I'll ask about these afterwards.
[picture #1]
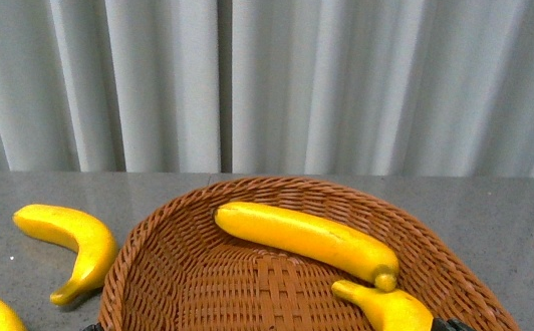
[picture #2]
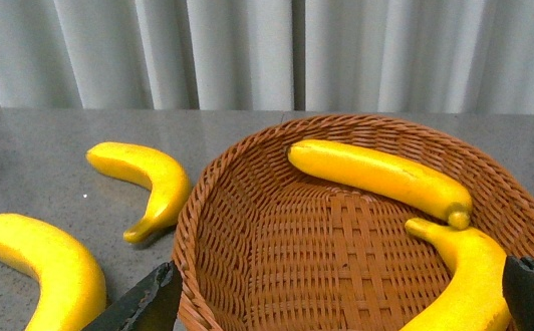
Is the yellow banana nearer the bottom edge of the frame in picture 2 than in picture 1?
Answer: no
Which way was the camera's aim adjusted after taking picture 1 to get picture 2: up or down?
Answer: down
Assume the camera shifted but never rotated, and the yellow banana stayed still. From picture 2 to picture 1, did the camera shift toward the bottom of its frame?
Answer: no
